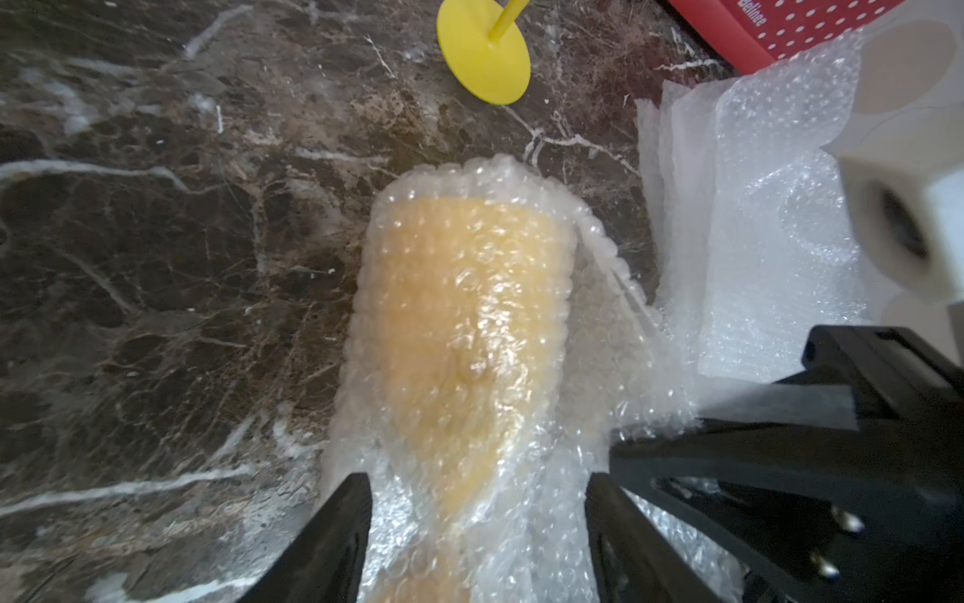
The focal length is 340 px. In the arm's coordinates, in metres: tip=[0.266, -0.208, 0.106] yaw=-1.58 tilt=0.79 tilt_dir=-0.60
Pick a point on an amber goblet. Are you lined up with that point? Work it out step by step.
Amber goblet: at (460, 292)
Going straight down, the gripper lands at: (387, 430)
Error right in the picture ≈ 0.006 m
Error up in the picture ≈ 0.058 m
Picture right, in the arm's axes = (cos(yaw), sin(yaw)) = (cos(-1.58), sin(-1.58)) = (-0.009, -1.000)
Picture up, in the arm's axes = (-sin(yaw), cos(yaw)) = (1.000, -0.009)
Move = error right * picture right + error up * picture up = 0.006 * (-0.009, -1.000) + 0.058 * (1.000, -0.009) = (0.058, -0.007) m
Target = tip + move = (0.266, -0.208) + (0.058, -0.007) = (0.324, -0.215) m
Length of the move = sqrt(0.058^2 + (-0.007)^2) = 0.058 m
Lined up (within 0.02 m)? 0.058 >= 0.02, so no
